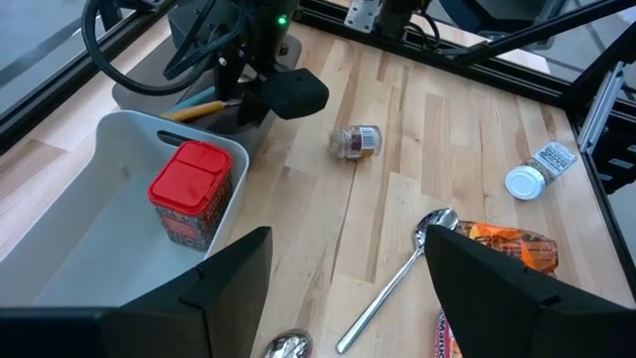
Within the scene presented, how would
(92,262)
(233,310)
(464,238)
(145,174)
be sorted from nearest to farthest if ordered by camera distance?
(233,310) < (464,238) < (92,262) < (145,174)

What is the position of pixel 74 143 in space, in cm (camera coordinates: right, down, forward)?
(-27.1, -4.2, 35.0)

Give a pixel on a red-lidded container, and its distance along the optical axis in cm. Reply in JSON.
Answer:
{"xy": [189, 189], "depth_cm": 25.3}

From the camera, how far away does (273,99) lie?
295 mm

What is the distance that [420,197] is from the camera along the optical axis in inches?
16.03

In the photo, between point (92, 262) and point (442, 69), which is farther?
point (442, 69)

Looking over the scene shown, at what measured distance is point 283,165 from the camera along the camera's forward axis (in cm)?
39.2

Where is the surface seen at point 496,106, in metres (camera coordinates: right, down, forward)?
(0.308, -0.131, 0.560)

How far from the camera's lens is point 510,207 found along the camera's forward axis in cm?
42.9

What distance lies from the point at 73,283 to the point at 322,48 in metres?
0.476

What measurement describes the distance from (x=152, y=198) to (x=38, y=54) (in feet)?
6.448

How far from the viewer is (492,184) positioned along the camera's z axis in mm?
447

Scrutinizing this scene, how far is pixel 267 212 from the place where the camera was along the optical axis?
1.153 feet

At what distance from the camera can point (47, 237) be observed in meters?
0.255

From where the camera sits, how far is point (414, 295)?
0.331 meters

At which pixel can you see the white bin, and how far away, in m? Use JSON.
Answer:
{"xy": [89, 179], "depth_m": 0.285}

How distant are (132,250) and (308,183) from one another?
19.3 centimetres

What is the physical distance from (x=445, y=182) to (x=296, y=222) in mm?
214

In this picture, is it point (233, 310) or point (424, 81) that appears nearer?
point (233, 310)
